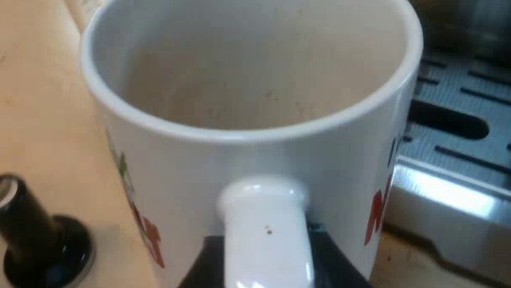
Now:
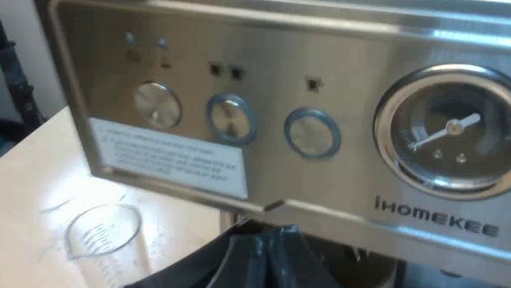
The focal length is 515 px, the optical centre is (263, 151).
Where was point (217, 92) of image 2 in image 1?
out of view
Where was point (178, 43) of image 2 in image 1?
out of view
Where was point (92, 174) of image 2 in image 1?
out of view
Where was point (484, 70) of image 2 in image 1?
out of view
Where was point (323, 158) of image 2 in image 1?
out of view
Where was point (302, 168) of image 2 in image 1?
out of view
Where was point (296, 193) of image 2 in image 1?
out of view
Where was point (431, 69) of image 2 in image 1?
out of view
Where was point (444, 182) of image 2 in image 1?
out of view
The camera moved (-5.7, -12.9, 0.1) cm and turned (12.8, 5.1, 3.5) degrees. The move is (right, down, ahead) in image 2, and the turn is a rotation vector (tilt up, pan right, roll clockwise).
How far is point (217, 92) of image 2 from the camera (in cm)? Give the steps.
Same point in image 1: out of view, so can't triangulate
Estimated depth ≈ 17.8 cm
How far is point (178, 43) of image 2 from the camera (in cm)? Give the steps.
Same point in image 1: out of view, so can't triangulate
Estimated depth ≈ 17.2 cm
